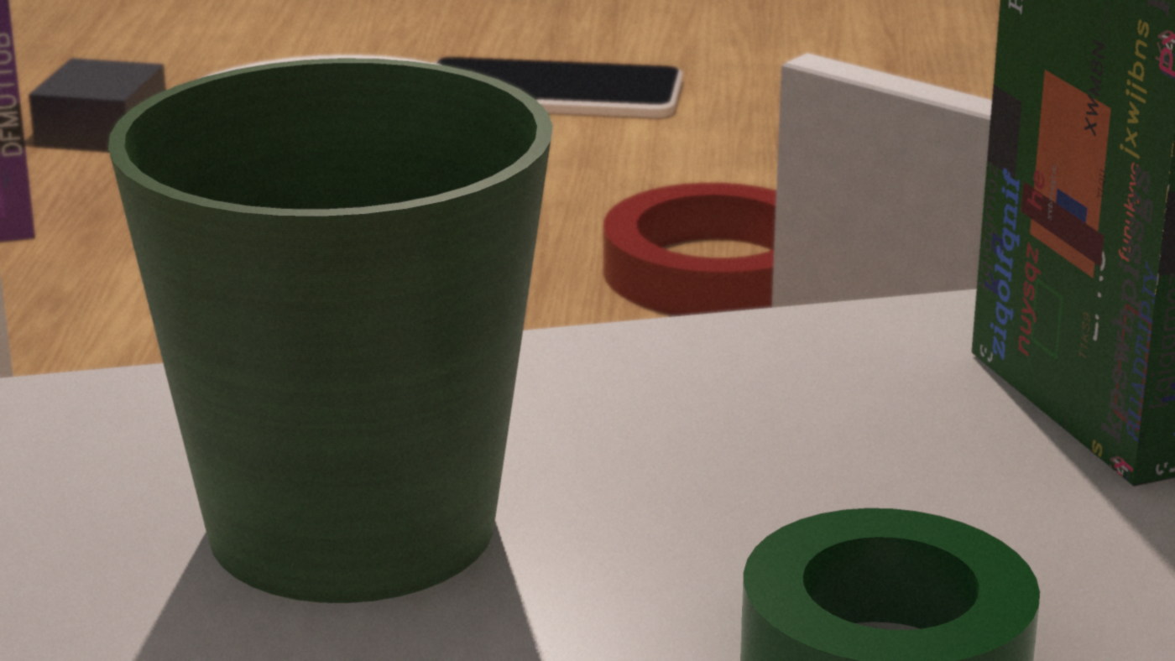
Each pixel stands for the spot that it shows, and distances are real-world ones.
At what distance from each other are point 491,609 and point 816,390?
0.117 meters

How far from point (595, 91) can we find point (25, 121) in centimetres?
31.9

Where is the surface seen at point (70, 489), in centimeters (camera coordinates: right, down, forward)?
(-11.0, 3.4, 49.2)

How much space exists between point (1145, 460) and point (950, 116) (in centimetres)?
23.4

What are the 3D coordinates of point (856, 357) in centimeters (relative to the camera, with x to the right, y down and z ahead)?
(6.4, 0.6, 54.9)

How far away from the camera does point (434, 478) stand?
442mm

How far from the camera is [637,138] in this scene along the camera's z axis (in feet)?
4.161

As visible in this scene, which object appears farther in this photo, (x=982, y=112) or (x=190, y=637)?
(x=982, y=112)

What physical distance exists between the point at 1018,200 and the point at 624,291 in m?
0.568

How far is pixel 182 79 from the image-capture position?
1355mm

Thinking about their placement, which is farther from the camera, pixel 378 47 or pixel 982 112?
pixel 378 47

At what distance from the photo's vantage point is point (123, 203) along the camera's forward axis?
1.410 ft

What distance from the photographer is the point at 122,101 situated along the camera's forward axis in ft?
4.047

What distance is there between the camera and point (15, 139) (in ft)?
3.672

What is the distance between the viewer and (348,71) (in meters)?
0.475

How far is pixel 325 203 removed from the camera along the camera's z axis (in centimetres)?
48.3

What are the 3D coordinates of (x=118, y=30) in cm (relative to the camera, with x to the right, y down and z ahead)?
(-29.1, -18.6, 143.6)

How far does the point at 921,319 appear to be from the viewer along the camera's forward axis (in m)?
0.568

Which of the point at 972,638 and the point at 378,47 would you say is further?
the point at 378,47

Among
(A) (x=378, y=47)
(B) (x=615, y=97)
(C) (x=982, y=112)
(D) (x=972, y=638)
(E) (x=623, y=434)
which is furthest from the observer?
(A) (x=378, y=47)

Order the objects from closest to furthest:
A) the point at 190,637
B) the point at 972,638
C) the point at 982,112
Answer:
the point at 972,638 → the point at 190,637 → the point at 982,112

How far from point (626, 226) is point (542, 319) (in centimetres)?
7.0
